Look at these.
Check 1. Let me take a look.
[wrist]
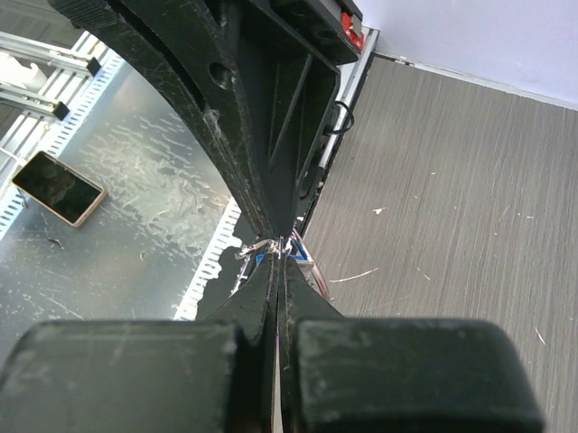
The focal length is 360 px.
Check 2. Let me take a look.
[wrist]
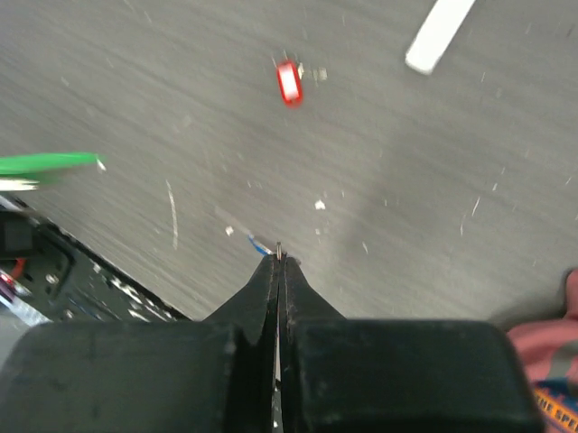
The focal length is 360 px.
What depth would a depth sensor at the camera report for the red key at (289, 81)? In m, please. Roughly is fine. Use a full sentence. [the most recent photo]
Looking through the camera, the red key at (289, 81) is about 0.38 m away.
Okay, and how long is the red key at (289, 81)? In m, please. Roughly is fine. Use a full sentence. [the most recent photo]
The length of the red key at (289, 81) is about 0.05 m.
